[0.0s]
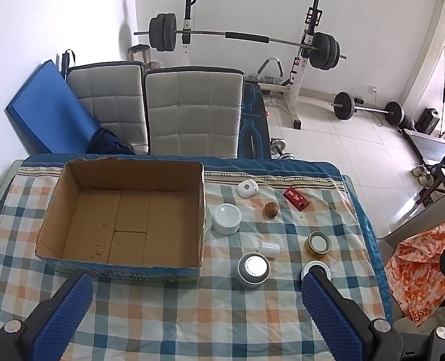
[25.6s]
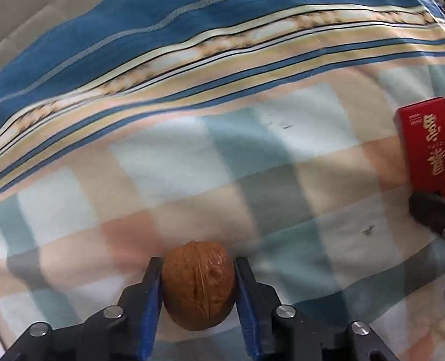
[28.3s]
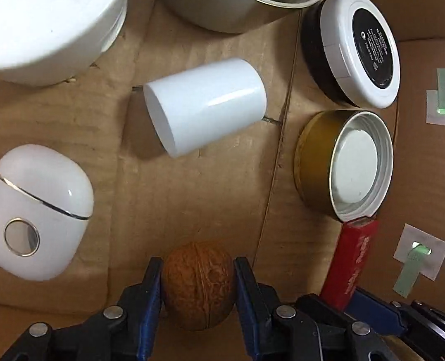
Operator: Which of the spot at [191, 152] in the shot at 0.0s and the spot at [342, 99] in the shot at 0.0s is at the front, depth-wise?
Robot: spot at [191, 152] in the shot at 0.0s
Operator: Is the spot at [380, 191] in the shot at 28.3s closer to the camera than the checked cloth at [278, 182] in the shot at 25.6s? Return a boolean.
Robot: False
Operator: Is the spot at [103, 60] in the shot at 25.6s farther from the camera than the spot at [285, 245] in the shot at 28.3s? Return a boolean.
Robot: False
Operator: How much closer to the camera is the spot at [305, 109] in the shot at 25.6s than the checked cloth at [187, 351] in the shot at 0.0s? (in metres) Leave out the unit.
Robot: 0.28
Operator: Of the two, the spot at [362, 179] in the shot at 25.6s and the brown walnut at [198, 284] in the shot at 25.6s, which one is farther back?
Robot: spot at [362, 179] in the shot at 25.6s
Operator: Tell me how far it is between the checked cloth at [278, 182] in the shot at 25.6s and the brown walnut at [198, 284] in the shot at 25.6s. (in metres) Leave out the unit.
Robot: 0.06
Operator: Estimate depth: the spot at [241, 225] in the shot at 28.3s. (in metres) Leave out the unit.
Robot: 0.14
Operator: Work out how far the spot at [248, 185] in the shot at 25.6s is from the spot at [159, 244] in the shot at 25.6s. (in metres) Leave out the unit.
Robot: 0.05
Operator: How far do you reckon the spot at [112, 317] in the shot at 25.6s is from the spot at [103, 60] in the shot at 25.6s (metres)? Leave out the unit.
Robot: 0.12
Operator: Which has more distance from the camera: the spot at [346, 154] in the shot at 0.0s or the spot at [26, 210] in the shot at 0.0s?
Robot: spot at [346, 154] in the shot at 0.0s
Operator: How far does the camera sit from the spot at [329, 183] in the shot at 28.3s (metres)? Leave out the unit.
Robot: 0.12
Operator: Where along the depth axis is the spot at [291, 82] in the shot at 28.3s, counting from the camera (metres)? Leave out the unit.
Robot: 0.13
